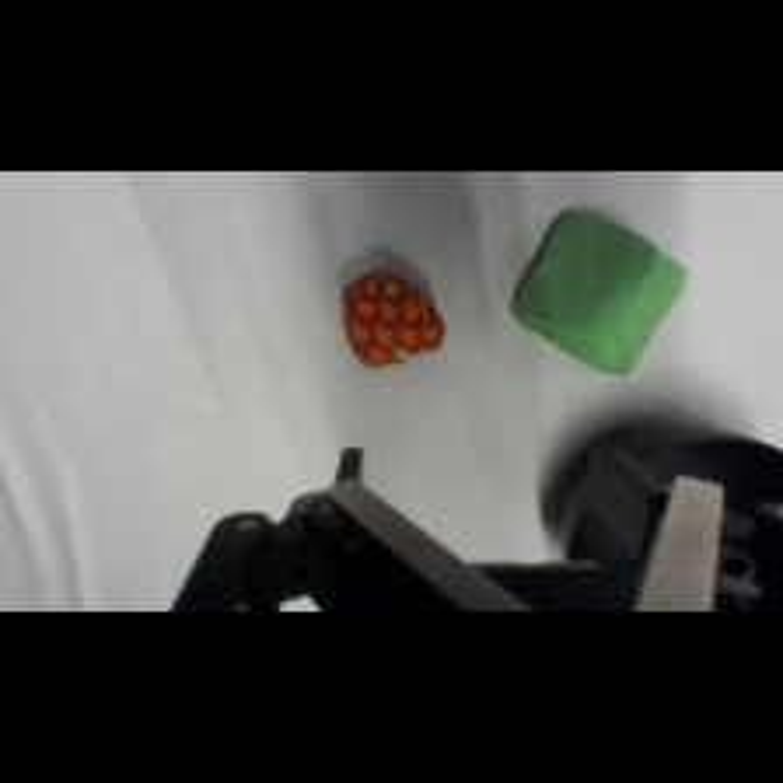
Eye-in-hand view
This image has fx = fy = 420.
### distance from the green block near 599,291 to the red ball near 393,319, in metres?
About 0.130 m.

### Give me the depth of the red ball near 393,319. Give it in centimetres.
25.6 cm or so.

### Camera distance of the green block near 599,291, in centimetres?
Roughly 26.3 cm from the viewpoint.

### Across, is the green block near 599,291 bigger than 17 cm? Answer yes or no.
no

